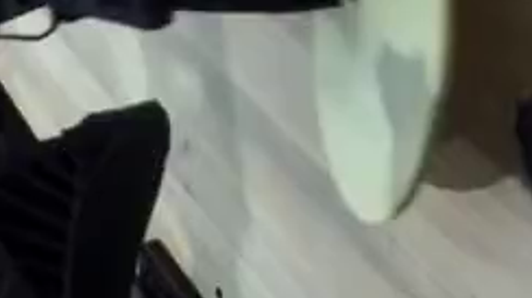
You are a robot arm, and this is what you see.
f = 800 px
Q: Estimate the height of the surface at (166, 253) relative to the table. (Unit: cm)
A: 0.0cm.
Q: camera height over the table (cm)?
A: 17.4cm.
